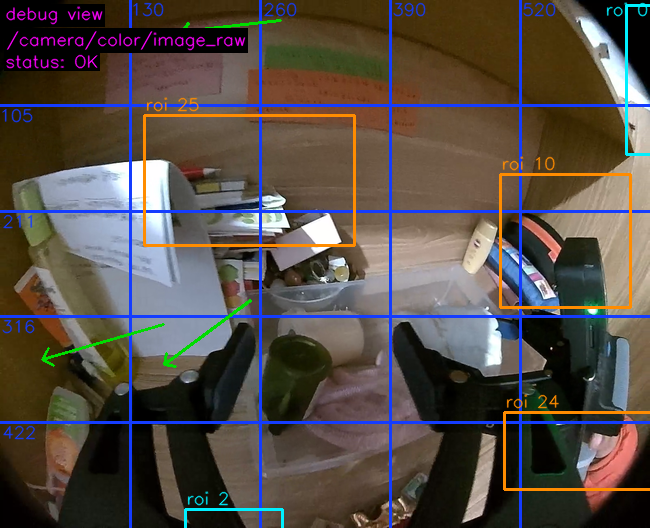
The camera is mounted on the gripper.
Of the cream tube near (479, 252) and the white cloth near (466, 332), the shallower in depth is the white cloth.
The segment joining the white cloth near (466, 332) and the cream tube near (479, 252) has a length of 10.3 in.
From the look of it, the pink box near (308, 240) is 10.0 in from the camera.
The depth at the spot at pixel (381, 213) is 13.5 in.
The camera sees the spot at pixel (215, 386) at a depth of 2.8 in.
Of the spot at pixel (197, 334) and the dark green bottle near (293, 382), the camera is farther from the spot at pixel (197, 334).
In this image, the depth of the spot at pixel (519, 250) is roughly 14.2 in.
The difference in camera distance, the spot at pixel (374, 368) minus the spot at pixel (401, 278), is -2.9 in.
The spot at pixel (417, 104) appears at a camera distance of 10.1 in.
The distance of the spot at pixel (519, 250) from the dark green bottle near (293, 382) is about 17.8 in.
